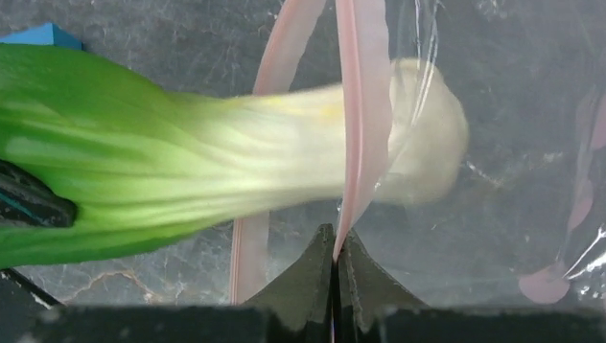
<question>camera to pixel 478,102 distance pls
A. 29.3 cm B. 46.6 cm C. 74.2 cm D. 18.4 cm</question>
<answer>A</answer>
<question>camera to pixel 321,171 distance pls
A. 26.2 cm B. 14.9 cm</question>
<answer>B</answer>
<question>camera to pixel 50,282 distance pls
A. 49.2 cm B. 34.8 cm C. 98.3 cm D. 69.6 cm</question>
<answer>B</answer>
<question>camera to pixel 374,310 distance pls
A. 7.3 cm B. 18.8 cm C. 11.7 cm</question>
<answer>A</answer>
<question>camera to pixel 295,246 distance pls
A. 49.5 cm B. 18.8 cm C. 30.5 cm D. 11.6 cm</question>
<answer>C</answer>
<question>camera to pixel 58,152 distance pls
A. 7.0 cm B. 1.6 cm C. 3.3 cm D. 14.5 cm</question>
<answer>D</answer>
